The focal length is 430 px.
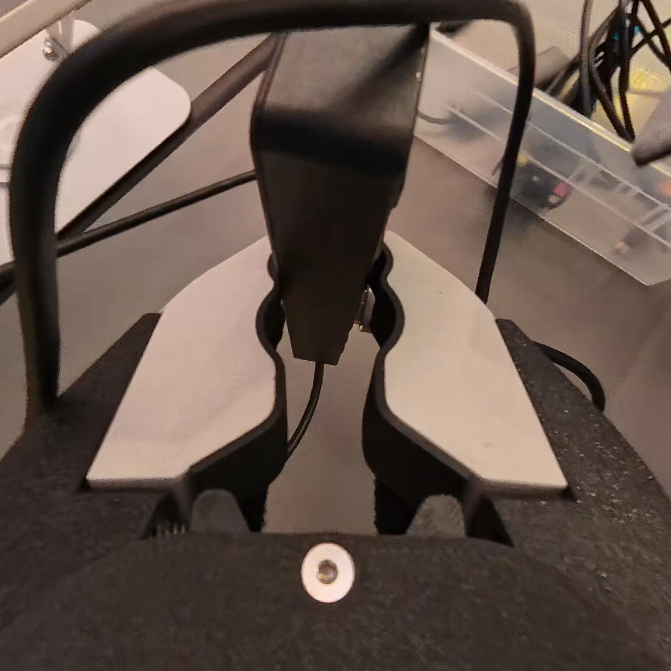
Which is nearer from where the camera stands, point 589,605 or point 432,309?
point 589,605

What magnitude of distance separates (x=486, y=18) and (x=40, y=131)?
6.7 centimetres

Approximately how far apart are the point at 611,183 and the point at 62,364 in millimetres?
356

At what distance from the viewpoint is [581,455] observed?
0.071 m

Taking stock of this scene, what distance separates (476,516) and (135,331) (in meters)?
0.070

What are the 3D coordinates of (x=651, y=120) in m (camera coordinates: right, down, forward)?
(0.069, -0.048, 0.089)

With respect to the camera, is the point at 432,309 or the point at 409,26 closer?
the point at 409,26

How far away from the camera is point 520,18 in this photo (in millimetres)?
74

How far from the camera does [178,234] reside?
0.306m

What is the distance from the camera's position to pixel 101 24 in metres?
0.346

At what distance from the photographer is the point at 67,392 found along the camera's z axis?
3.08 inches

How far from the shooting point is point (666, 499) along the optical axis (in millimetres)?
66

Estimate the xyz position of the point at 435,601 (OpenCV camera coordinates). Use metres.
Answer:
(0.011, 0.028, 0.053)

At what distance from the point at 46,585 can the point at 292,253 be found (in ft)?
0.196

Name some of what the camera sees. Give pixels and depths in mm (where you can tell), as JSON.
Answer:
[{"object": "clear plastic bin", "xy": [600, 176]}, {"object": "black USB hub", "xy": [336, 142], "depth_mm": 54}]

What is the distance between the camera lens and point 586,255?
0.310 m

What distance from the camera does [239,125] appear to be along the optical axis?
32.7 centimetres
